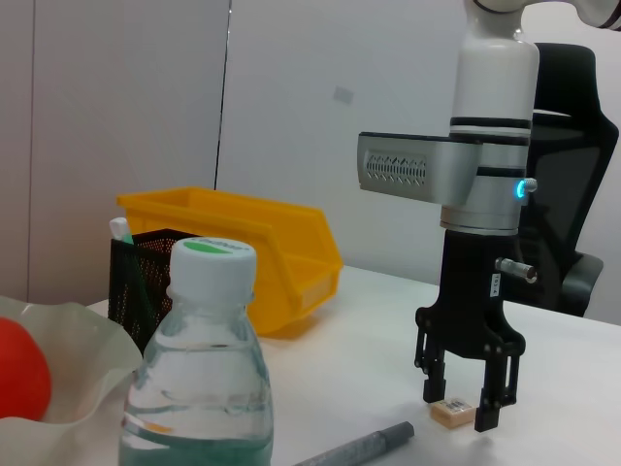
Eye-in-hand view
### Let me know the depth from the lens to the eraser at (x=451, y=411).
0.47 meters.

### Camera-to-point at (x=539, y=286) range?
1.63 meters.

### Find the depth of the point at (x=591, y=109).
1.62 meters.

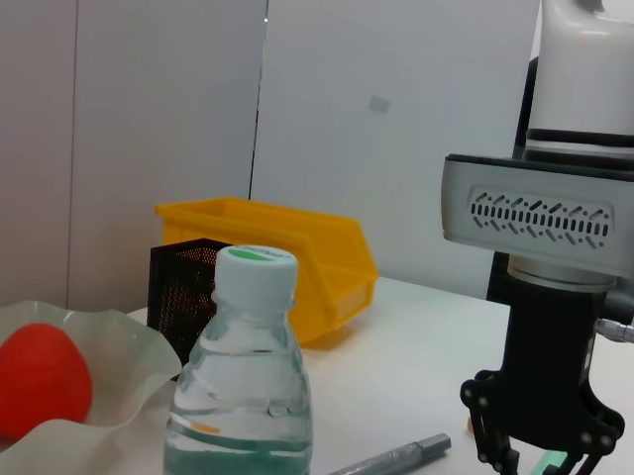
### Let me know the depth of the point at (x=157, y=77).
0.71 meters.

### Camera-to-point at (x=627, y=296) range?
1.26 meters.

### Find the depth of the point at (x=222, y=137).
0.88 meters.

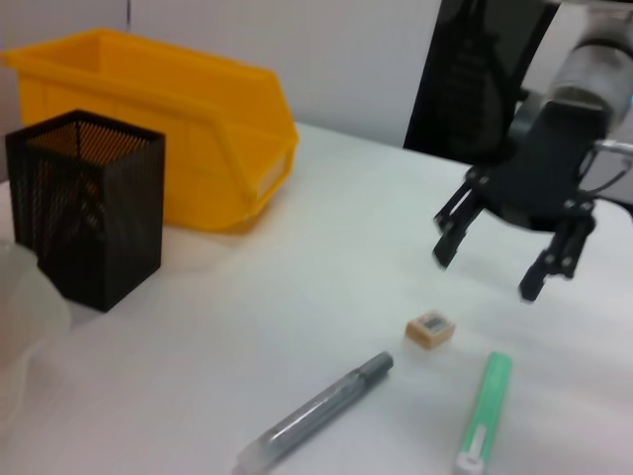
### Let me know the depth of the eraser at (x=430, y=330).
0.43 meters.

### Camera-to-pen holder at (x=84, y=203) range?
0.37 meters.

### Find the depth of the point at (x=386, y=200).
0.64 meters.

